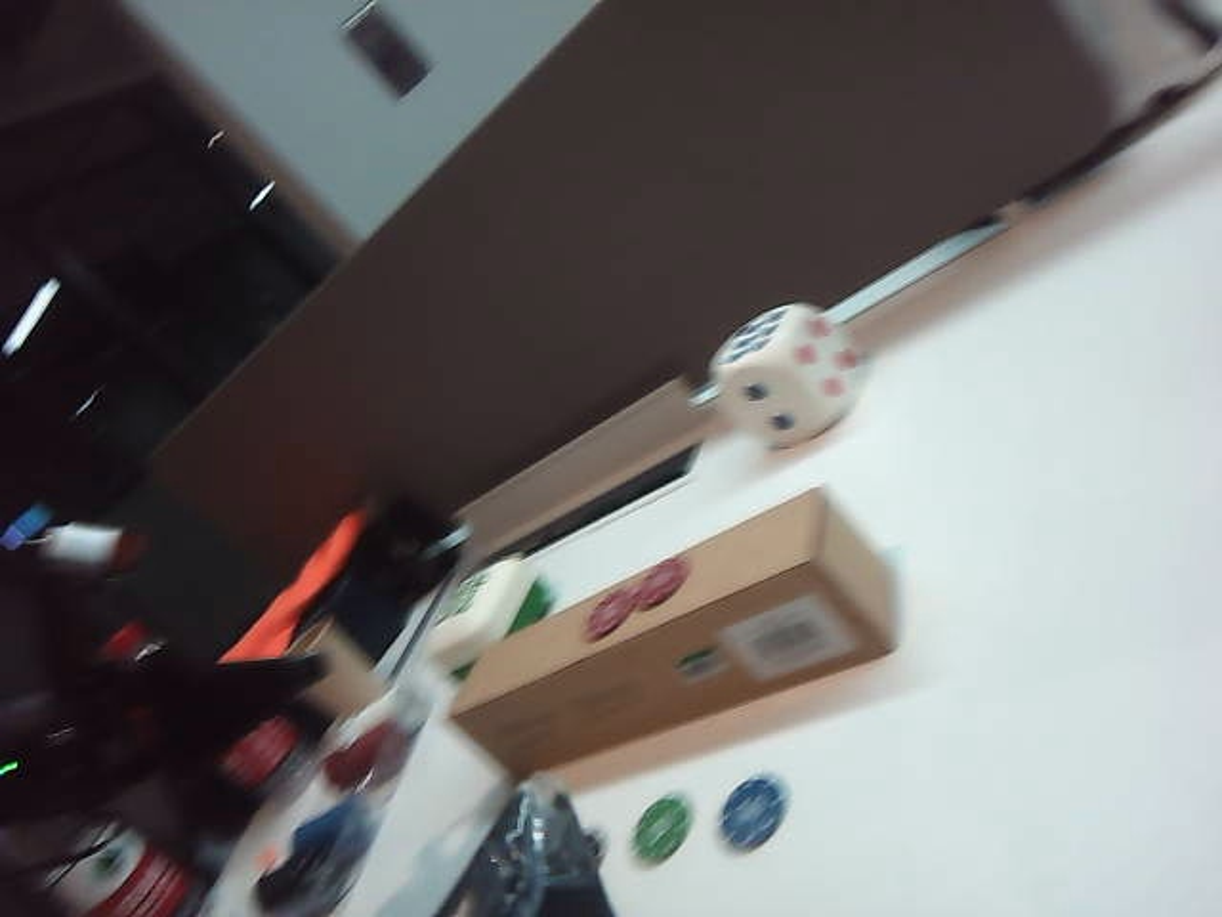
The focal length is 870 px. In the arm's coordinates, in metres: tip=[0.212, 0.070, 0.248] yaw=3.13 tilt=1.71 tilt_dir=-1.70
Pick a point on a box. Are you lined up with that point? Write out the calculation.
Box: pixel (783, 602)
Spot straight below the gripper: below the picture
Gap right in the picture ~ -0.032 m
Gap up in the picture ~ 0.303 m
Picture right, in the arm's axes = (cos(yaw), sin(yaw)) = (cos(3.13), sin(3.13)) = (-1.000, 0.012)
Picture up, in the arm's axes = (-sin(yaw), cos(yaw)) = (-0.012, -1.000)
Move = gap right * picture right + gap up * picture up = -0.032 * (-1.000, 0.012) + 0.303 * (-0.012, -1.000) = (0.028, -0.303) m
New position = tip + move = (0.212, 0.070) + (0.028, -0.303) = (0.240, -0.233) m
Length of the move = sqrt(0.028**2 + (-0.303)**2) = 0.304 m
Lined up (within 0.02 m)? 0.304 >= 0.02, so no
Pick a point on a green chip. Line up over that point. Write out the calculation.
Green chip: pixel (663, 826)
Spot straight below the gripper: below the picture
Gap right in the picture ~ -0.150 m
Gap up in the picture ~ 0.274 m
Picture right, in the arm's axes = (cos(yaw), sin(yaw)) = (cos(3.13), sin(3.13)) = (-1.000, 0.012)
Picture up, in the arm's axes = (-sin(yaw), cos(yaw)) = (-0.012, -1.000)
Move = gap right * picture right + gap up * picture up = -0.150 * (-1.000, 0.012) + 0.274 * (-0.012, -1.000) = (0.147, -0.276) m
New position = tip + move = (0.212, 0.070) + (0.147, -0.276) = (0.359, -0.206) m
Length of the move = sqrt(0.147**2 + (-0.276)**2) = 0.313 m
Lined up before moving (within 0.02 m)? 0.313 >= 0.02, so no
